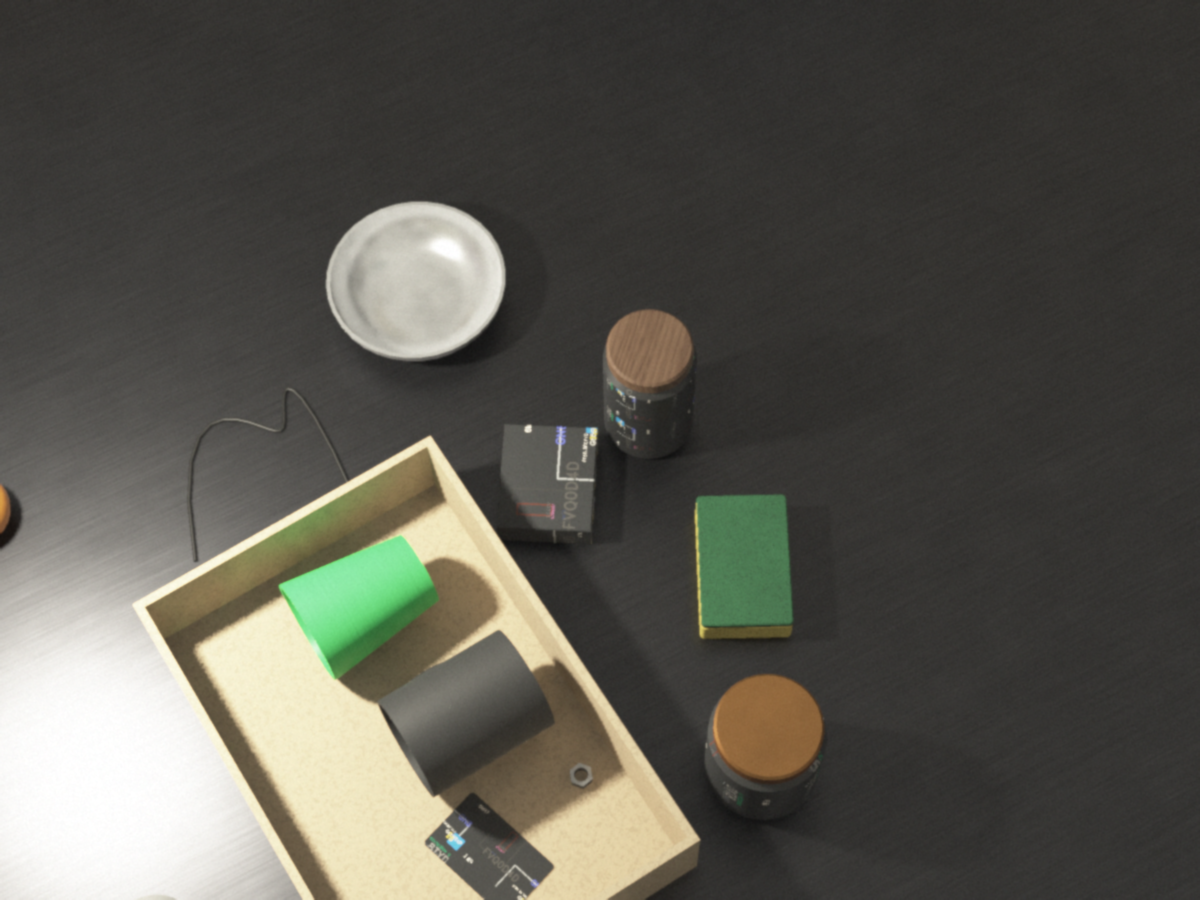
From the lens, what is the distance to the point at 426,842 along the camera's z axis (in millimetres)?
1590

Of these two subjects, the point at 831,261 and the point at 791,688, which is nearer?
the point at 791,688

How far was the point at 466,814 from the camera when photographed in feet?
5.245

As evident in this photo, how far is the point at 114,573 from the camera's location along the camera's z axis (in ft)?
5.542

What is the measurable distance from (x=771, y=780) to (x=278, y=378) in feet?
1.801

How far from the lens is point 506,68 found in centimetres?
189.1

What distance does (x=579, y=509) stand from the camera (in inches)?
66.11

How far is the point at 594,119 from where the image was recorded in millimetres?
1867

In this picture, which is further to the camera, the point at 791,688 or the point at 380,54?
the point at 380,54

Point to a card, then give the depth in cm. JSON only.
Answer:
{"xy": [488, 852], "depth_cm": 158.6}

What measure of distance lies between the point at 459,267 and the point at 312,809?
47.9 cm

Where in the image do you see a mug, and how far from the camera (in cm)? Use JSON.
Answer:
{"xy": [466, 712], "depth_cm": 153.9}

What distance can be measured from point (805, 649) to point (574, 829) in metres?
0.230

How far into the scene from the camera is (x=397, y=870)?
62.28 inches

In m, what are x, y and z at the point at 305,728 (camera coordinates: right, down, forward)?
(-0.226, 0.214, 1.630)

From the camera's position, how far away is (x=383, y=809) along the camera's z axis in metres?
1.602

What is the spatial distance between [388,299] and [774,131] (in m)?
0.371

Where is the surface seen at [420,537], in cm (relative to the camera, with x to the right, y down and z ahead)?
(-14.3, 7.0, 169.6)

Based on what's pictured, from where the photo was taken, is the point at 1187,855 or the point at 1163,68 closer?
the point at 1187,855
